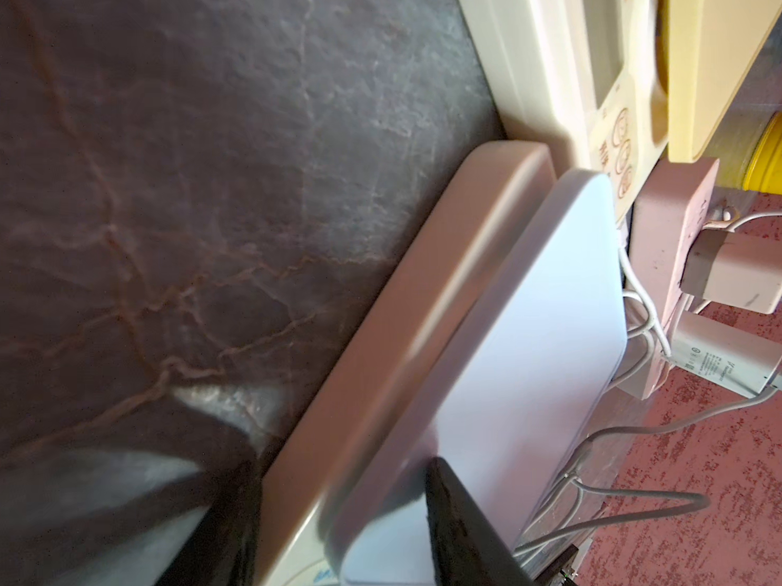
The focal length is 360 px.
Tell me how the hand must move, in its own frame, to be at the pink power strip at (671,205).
right 19.2 centimeters, then up 2.9 centimeters, then forward 13.9 centimeters

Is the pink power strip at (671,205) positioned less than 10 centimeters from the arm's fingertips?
no

